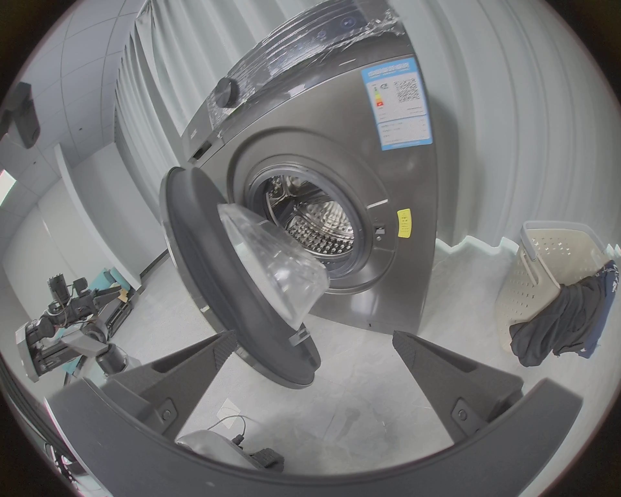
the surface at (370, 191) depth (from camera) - 0.26 m
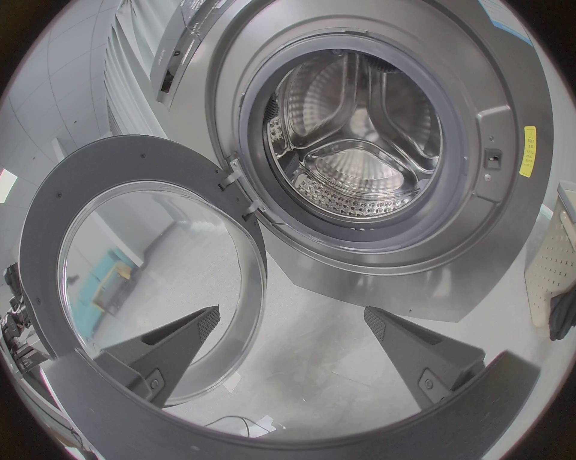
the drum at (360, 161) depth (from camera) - 0.43 m
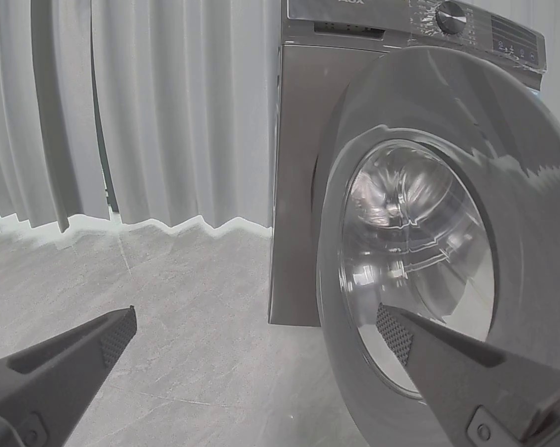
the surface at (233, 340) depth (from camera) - 0.70 m
